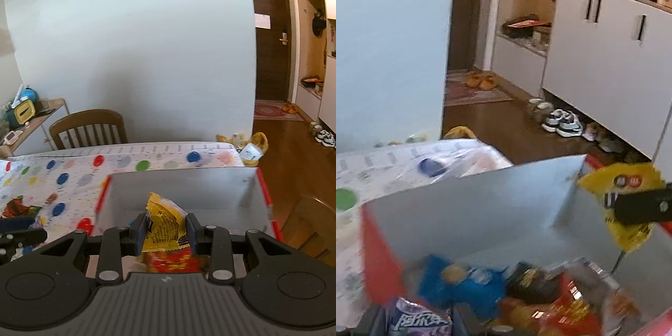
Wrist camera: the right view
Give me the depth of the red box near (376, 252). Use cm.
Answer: It's about 29.3 cm away.
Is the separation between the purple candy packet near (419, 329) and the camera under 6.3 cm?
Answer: No.
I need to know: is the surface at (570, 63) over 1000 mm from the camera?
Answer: Yes.
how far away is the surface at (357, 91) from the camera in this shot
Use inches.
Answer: Estimated at 45.5 in.
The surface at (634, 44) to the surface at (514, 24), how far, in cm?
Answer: Somewhere around 110.3 cm.
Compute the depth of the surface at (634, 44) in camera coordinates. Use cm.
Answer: That's 195.2 cm.
